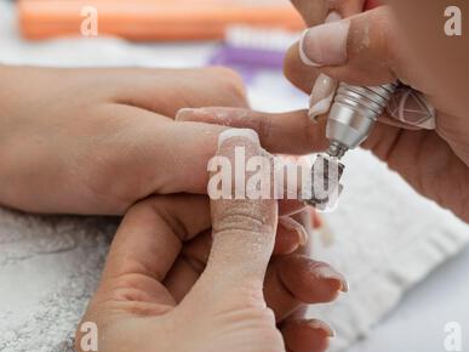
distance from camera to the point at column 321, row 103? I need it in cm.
37.0 cm

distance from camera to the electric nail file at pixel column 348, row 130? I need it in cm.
35.3 cm

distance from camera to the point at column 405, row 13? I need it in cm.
28.4 cm

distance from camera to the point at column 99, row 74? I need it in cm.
41.8 cm

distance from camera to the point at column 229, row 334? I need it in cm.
30.9 cm

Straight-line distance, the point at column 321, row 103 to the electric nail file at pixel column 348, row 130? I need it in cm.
2.1 cm

